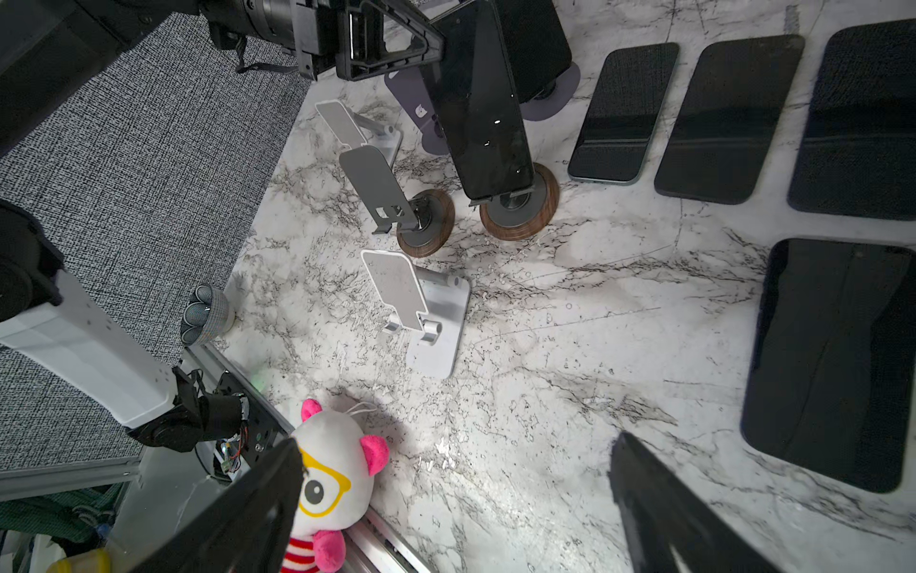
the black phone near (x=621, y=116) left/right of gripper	right
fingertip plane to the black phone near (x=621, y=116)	301 mm
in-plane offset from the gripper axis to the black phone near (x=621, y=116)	right 188 mm; up 76 mm
